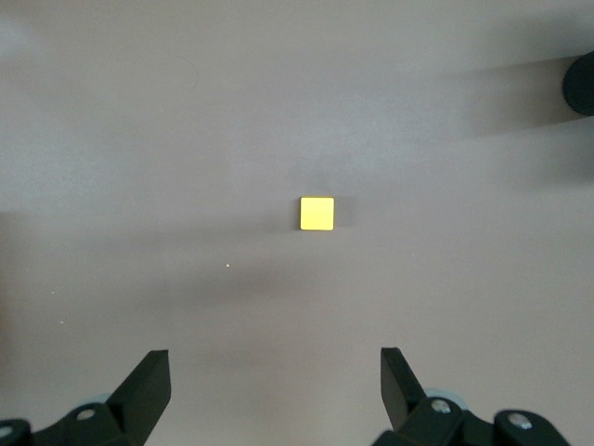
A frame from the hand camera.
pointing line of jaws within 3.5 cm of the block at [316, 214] No.
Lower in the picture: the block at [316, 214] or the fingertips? The fingertips.
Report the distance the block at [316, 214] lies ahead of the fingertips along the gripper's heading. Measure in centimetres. ~40.4 cm.
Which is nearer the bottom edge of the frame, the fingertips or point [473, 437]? Point [473, 437].
